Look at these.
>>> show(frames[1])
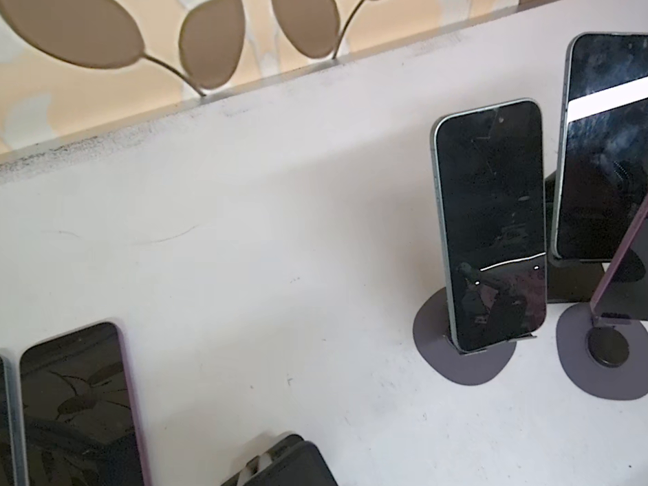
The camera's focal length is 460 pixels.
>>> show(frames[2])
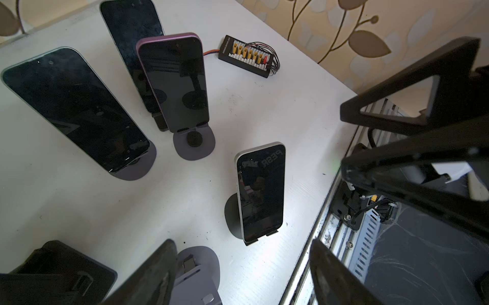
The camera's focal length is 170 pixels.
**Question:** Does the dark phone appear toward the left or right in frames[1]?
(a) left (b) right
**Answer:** b

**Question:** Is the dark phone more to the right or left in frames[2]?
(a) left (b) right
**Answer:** a

